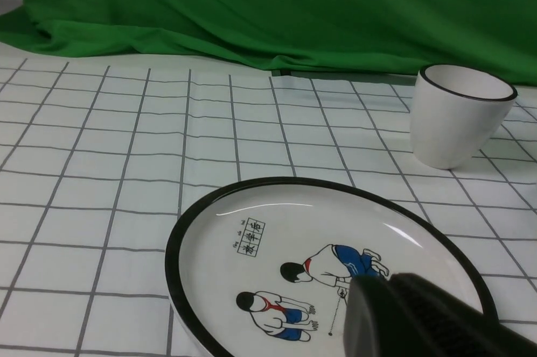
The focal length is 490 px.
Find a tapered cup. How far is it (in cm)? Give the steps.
Position in the image: (451, 123)
Edge pixels: (450, 169), (470, 68)
Size in pixels = √((470 - 450)² + (169 - 68)²) = 103 px
Physical size ≈ 9.1 cm
Depth = focal length × physical size / size in pixels = 490 × 9.1 / 103 = 43.3 cm
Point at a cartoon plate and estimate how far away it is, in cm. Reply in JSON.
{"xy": [220, 289], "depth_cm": 28.6}
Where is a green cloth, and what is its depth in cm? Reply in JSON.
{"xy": [176, 26], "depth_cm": 60.7}
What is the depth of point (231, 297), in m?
0.283
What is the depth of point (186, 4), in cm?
59.3
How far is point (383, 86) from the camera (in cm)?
57.4
